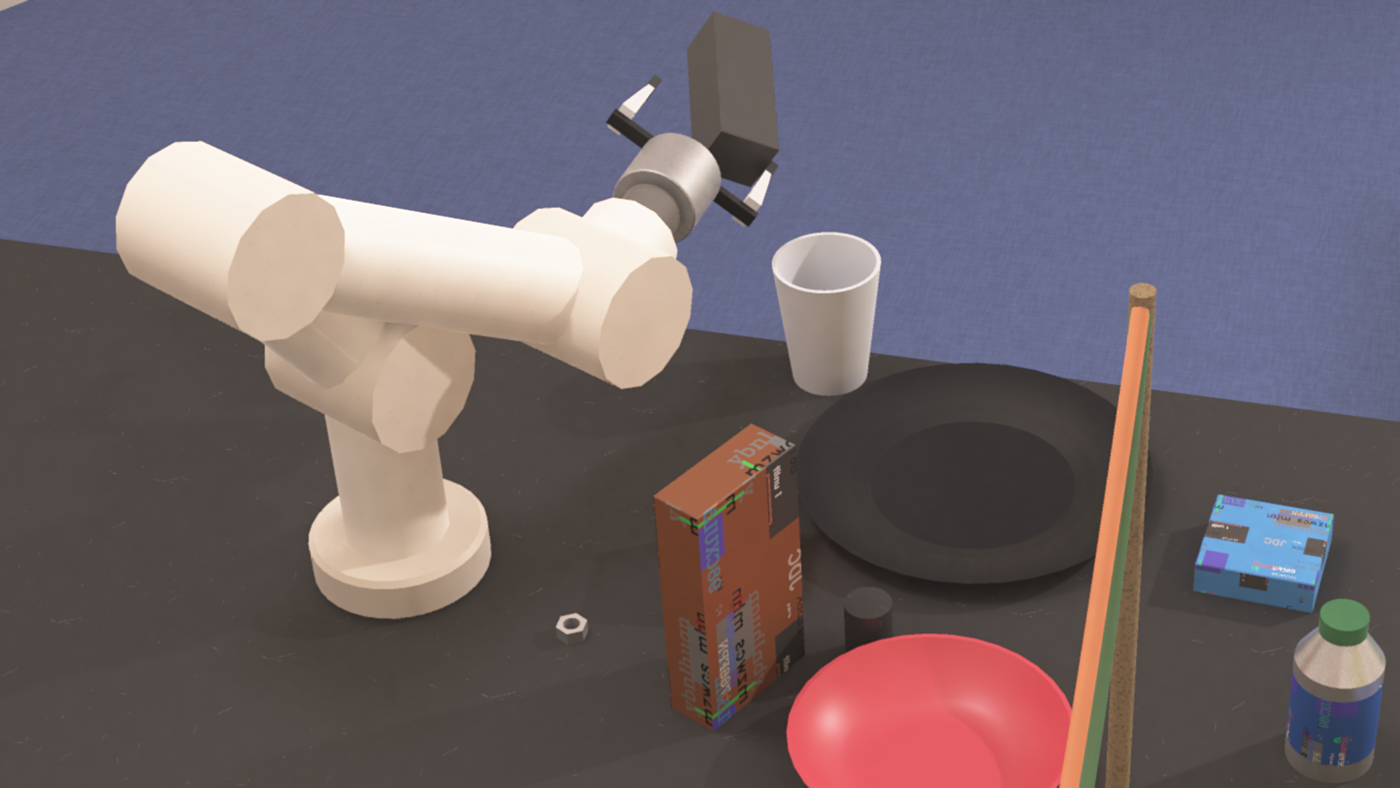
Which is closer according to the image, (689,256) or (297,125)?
(689,256)

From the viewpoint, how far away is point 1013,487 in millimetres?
1940

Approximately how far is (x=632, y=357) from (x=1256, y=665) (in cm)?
47.1

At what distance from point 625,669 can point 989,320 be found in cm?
191.0

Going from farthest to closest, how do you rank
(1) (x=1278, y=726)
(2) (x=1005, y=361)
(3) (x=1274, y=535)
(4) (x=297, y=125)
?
(4) (x=297, y=125), (2) (x=1005, y=361), (3) (x=1274, y=535), (1) (x=1278, y=726)

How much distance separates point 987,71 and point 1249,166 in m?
0.48

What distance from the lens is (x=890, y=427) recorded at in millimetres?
2000

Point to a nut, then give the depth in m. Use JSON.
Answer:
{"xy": [576, 628], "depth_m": 1.833}

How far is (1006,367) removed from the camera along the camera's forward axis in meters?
2.03

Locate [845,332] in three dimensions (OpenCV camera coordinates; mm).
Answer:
(110, -47, 2007)

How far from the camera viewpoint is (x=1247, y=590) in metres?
1.82

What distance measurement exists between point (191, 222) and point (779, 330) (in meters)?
2.08

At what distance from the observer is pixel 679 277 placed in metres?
1.83

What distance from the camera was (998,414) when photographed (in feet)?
6.59

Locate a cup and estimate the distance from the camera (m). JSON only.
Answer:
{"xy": [827, 309], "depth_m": 1.988}

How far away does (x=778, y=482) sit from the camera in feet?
5.59

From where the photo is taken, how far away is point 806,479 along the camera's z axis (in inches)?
76.36

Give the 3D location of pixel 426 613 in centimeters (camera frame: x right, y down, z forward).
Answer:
(-19.3, 15.5, 186.9)

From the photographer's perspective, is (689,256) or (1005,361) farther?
(689,256)
